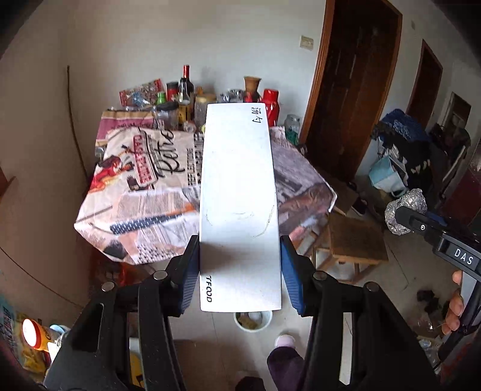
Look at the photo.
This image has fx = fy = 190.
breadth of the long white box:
4.9 centimetres
